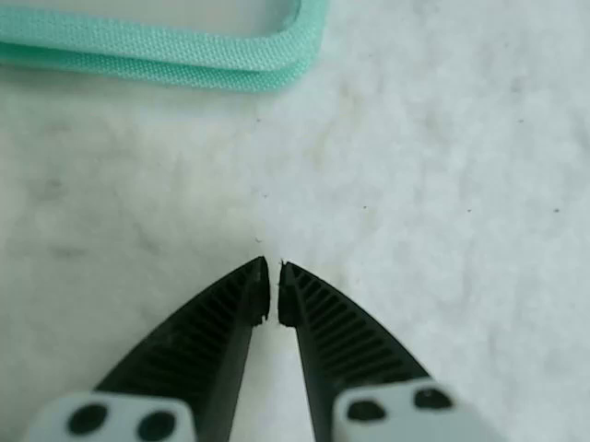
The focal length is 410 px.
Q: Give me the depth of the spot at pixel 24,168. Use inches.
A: 6.3 inches.
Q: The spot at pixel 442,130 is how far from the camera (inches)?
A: 7.3 inches or so.
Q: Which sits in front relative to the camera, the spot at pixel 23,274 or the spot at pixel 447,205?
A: Going with the spot at pixel 23,274.
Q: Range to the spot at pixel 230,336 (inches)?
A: Looks like 4.0 inches.
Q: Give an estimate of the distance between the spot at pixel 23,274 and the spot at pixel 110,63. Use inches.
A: Approximately 3.4 inches.
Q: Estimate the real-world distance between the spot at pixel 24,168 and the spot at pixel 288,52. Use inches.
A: The distance is about 4.3 inches.
